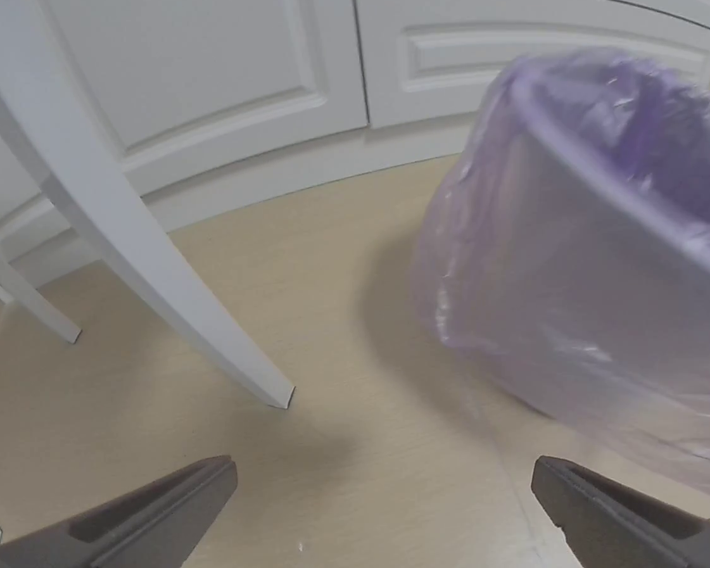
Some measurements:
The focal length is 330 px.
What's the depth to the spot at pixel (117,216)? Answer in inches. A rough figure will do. It's roughly 5in from the lens.
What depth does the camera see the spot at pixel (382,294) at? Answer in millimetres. I'd say 376mm.
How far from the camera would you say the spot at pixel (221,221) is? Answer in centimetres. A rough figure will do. The depth is 51cm.
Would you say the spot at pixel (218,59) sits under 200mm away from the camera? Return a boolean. False
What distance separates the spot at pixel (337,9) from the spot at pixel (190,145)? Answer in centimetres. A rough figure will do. Around 25cm, point to point.
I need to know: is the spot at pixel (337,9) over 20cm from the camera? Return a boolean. True
